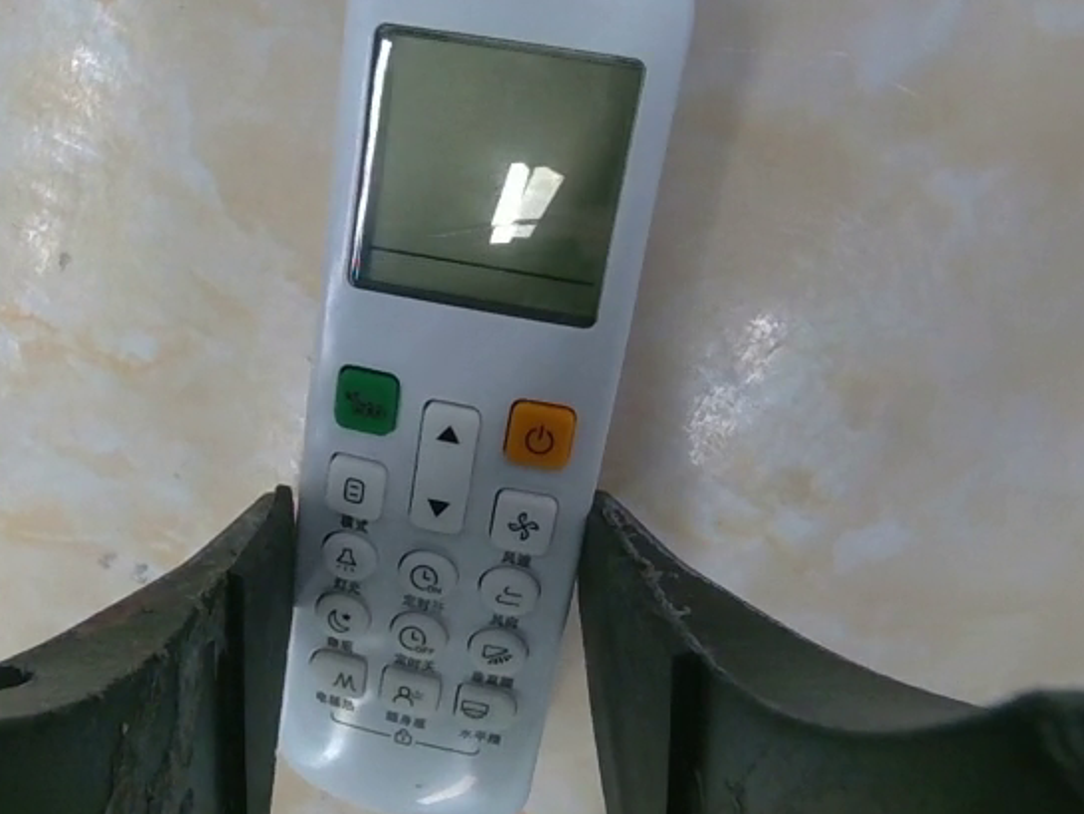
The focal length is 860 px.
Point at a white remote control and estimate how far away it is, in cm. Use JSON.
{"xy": [518, 12], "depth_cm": 11.3}
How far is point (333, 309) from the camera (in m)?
0.128
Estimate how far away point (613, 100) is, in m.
0.114
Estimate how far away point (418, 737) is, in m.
0.143
